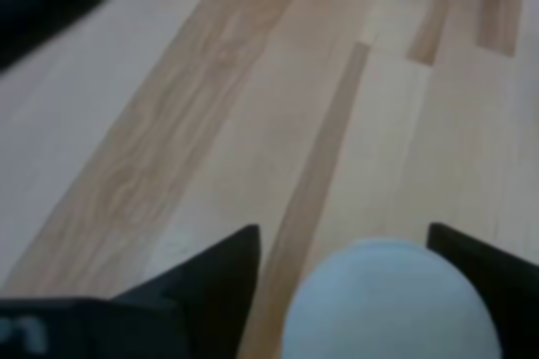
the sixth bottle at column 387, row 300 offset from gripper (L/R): 0.2 inches right
